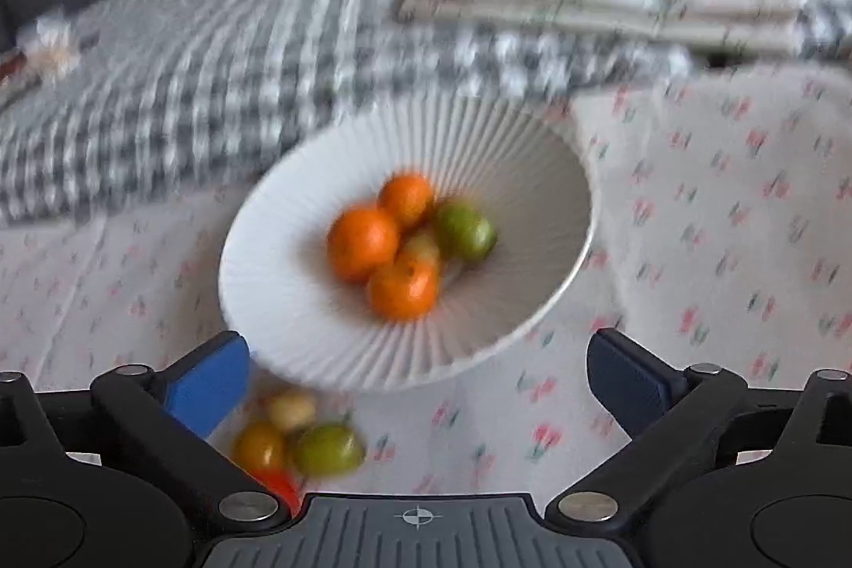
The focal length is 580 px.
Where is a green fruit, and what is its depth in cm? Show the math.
Pixel: (464, 231)
Edge pixels: (435, 210), (489, 254)
Apparent size = sqrt((489 - 435)**2 + (254 - 210)**2) = 70 px
Real size ~ 3.8 cm
Depth = focal length * real size / apparent size = 580 * 3.8 / 70 = 31.5 cm
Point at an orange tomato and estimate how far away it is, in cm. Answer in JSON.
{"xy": [259, 446], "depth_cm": 25.7}
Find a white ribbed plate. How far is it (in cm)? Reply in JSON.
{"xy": [294, 282], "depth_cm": 33.2}
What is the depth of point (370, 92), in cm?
42.2
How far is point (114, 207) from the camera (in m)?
0.47
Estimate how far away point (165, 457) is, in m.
0.07
